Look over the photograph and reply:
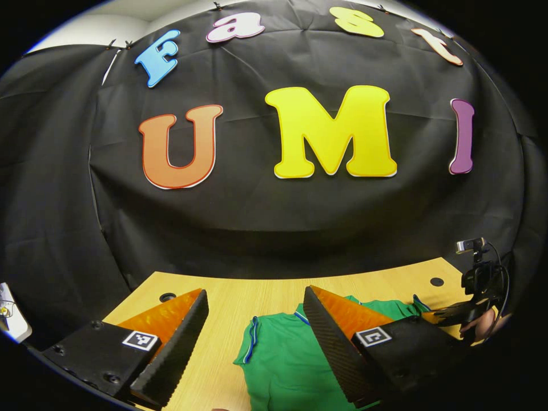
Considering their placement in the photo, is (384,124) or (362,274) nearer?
(384,124)

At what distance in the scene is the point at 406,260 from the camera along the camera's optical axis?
0.464 metres

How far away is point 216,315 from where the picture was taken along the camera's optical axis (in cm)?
33.1

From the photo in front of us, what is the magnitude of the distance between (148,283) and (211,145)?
49.7cm

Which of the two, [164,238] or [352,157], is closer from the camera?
[352,157]

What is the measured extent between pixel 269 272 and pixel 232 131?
0.447 metres

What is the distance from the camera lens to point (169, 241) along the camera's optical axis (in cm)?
49.4

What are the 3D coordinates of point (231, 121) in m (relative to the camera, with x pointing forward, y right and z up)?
(0.410, -0.102, 0.243)

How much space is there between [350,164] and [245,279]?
0.445m

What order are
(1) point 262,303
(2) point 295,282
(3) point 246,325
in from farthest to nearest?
(2) point 295,282, (1) point 262,303, (3) point 246,325

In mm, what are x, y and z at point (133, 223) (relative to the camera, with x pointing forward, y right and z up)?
(486, -473, -69)

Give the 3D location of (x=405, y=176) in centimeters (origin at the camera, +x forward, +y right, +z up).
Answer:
(39.5, 35.8, 9.0)

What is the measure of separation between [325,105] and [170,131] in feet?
1.391

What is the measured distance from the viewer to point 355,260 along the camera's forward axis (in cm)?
47.3

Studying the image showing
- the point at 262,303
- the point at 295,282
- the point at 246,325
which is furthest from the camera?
the point at 295,282

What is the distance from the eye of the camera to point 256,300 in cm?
38.7

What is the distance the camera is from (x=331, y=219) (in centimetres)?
44.2

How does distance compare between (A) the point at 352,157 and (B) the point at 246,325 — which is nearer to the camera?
(B) the point at 246,325

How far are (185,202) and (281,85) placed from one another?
1.435 feet

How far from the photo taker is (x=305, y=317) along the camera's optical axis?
0.309 metres

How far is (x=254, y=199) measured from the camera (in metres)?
0.445

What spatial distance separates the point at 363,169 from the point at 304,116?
0.662 feet

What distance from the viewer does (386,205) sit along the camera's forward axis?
0.422 m
